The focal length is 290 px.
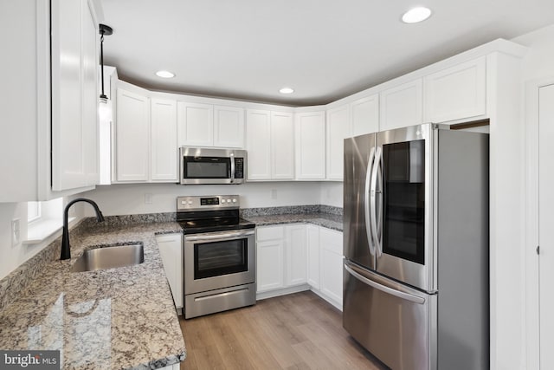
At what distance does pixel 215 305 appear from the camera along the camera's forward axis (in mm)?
3000

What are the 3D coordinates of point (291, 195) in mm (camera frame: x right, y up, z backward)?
(200, -146, -4086)

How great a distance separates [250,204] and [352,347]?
2.02 metres

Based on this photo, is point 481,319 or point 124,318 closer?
point 124,318

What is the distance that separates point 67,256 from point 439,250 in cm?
231

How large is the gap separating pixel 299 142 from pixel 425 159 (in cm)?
208

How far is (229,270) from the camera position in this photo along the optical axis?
121 inches

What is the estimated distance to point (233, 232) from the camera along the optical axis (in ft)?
10.0

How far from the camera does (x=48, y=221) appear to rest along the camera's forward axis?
2.08 metres

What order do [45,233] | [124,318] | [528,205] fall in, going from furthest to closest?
[528,205]
[45,233]
[124,318]

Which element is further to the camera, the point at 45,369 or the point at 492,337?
the point at 492,337

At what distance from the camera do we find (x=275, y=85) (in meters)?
3.15

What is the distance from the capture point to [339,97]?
3.67m

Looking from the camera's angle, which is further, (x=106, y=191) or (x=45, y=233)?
(x=106, y=191)

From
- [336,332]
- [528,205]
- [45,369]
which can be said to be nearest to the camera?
[45,369]

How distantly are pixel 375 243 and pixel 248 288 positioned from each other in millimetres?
1617

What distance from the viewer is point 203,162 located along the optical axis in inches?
126

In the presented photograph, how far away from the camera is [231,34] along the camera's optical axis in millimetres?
2014

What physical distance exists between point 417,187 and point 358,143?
2.06 ft

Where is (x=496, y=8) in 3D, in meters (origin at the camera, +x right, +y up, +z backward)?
(1.28, 1.03, -1.69)

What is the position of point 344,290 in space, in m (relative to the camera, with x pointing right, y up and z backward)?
(0.59, -0.92, -2.54)

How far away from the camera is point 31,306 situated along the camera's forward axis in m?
1.18

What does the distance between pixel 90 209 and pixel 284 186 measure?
228cm
